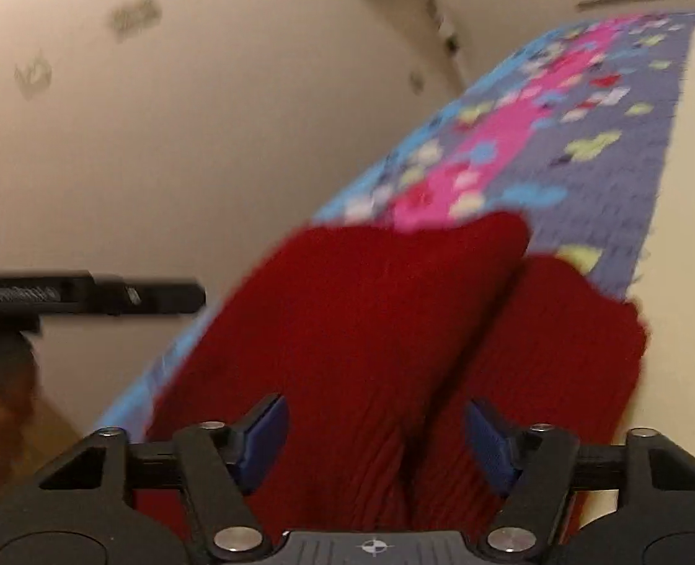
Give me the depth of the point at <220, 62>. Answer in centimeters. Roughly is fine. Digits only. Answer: 136
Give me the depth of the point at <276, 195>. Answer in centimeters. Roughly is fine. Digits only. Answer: 156
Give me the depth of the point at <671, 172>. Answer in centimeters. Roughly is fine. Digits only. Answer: 37
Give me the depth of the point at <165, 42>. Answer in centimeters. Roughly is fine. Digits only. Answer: 122
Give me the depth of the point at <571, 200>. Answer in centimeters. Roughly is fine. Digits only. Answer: 41
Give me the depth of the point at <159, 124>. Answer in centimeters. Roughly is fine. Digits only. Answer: 125
